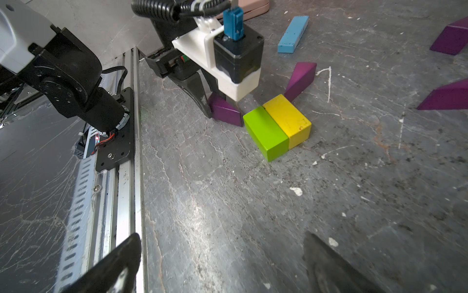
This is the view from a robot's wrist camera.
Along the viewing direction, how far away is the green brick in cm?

19.0 centimeters

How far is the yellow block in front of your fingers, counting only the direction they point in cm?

12.1 centimeters

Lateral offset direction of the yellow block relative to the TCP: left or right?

right

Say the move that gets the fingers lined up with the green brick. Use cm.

right: 5.1 centimeters, up: 1.1 centimeters

